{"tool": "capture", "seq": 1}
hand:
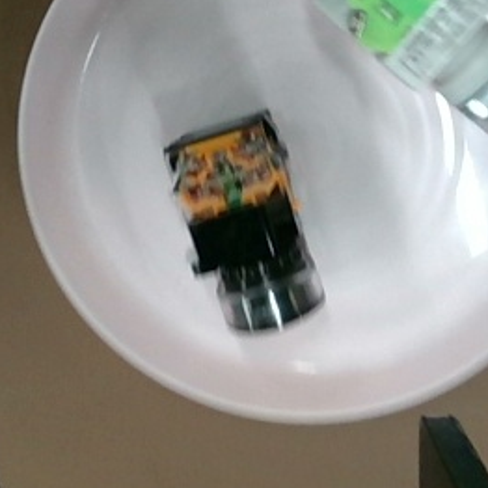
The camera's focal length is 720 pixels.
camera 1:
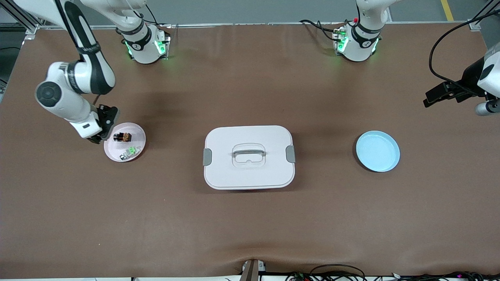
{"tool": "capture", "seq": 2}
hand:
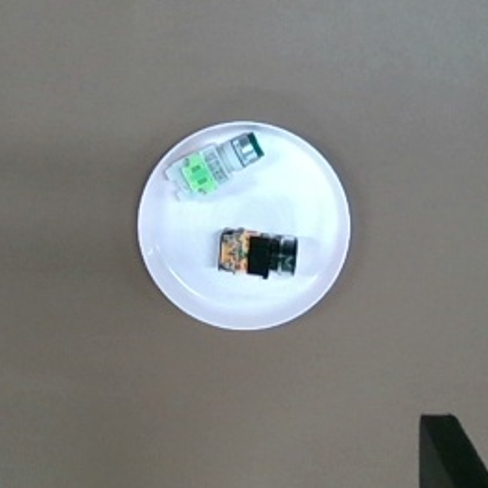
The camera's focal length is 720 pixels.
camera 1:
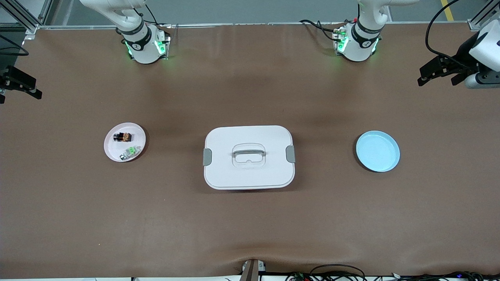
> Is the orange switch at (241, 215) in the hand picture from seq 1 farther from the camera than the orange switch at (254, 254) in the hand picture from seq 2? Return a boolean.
false
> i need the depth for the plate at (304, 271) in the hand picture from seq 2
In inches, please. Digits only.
25.2
